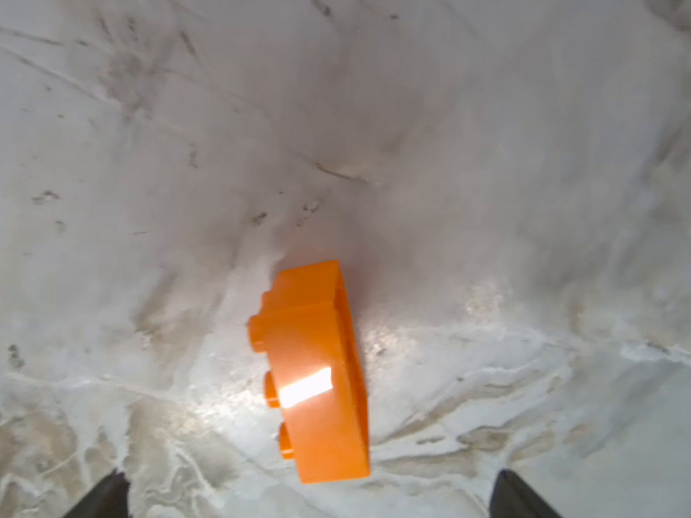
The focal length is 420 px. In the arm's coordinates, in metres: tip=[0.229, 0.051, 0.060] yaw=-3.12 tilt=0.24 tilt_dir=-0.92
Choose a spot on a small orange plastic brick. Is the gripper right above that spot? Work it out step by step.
Small orange plastic brick: pixel (300, 327)
Where the gripper would land: (314, 445)
Gap right in the picture ≈ -0.003 m
Gap up in the picture ≈ 0.031 m
Picture right, in the arm's axes = (cos(yaw), sin(yaw)) = (cos(-3.12), sin(-3.12)) = (-1.000, -0.022)
Picture up, in the arm's axes = (-sin(yaw), cos(yaw)) = (0.022, -1.000)
Move = gap right * picture right + gap up * picture up = -0.003 * (-1.000, -0.022) + 0.031 * (0.022, -1.000) = (0.004, -0.031) m
New position = tip + move = (0.229, 0.051) + (0.004, -0.031) = (0.233, 0.020) m
Length of the move = sqrt(0.004^2 + (-0.031)^2) = 0.031 m
Lined up (within 0.02 m)? 0.031 >= 0.02, so no
